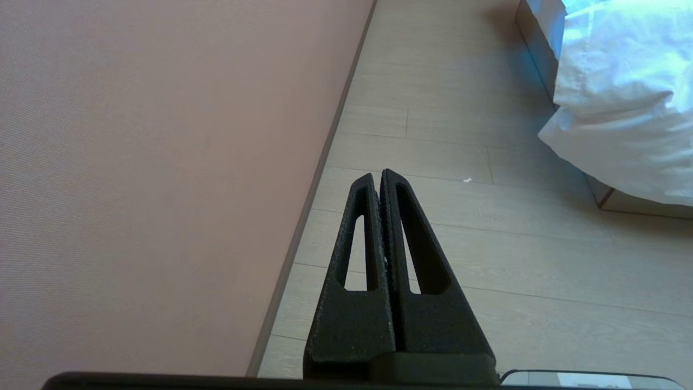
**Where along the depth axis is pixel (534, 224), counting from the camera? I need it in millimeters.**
1051 mm.

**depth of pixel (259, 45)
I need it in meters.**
0.598 m.

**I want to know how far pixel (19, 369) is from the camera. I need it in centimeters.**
25.4 cm.

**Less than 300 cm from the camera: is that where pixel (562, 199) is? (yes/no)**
Yes.

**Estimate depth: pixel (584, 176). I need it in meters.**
1.185 m.

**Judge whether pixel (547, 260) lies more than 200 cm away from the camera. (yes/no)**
No.

